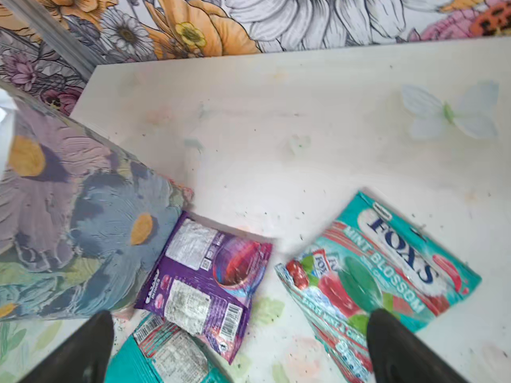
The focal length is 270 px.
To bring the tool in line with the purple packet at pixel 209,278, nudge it left.
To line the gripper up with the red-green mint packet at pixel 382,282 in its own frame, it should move 0.146 meters right and 0.127 meters down.
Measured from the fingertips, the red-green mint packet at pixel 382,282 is 0.233 meters away.
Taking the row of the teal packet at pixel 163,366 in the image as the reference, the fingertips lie above it.
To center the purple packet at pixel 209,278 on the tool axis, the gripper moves 0.036 meters left and 0.175 meters down.
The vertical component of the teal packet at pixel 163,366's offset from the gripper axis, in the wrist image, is 0.244 meters down.
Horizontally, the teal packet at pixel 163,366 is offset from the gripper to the left.
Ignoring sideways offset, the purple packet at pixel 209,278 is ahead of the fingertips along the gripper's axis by 0.183 meters.
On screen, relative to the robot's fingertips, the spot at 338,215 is higher.
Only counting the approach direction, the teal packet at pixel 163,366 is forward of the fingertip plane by 0.124 meters.
